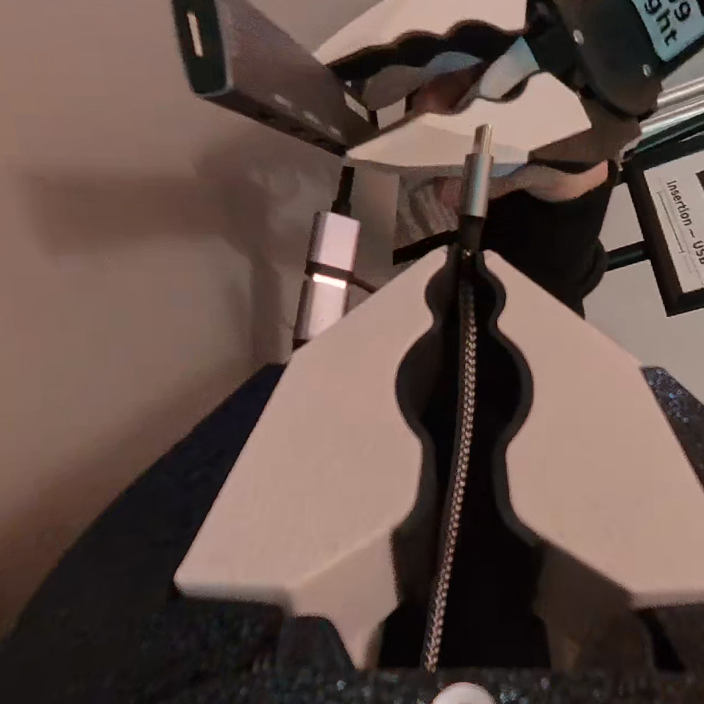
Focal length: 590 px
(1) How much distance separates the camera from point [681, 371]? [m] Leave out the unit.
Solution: 2.622
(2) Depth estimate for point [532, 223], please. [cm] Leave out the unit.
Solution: 30.5
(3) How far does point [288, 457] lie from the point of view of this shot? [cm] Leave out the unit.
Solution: 8.4
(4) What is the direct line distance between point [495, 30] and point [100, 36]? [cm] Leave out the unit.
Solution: 12.7
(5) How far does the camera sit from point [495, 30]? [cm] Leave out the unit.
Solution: 19.8
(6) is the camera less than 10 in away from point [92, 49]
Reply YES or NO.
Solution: YES
